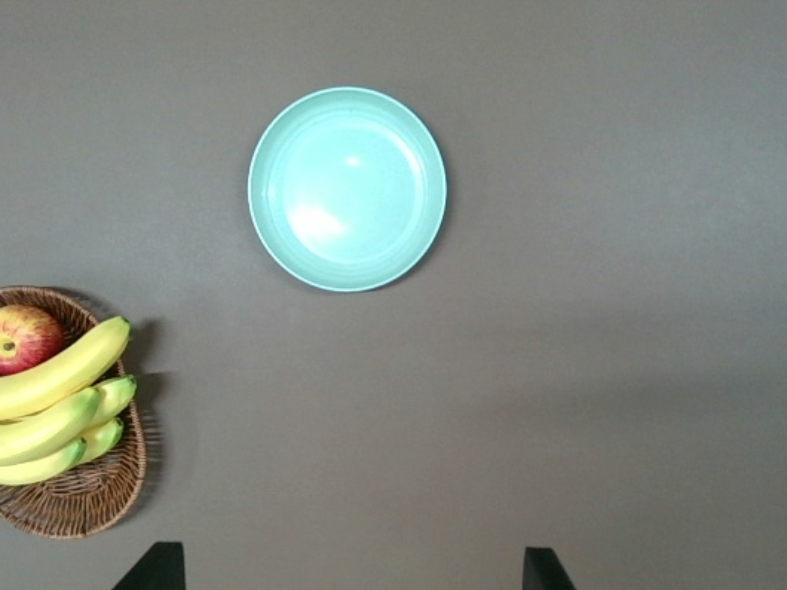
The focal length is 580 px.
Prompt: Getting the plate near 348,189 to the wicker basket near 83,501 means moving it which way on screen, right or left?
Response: Left.

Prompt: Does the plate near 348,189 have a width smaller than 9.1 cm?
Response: No.

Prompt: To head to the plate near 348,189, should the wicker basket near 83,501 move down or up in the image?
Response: Up.

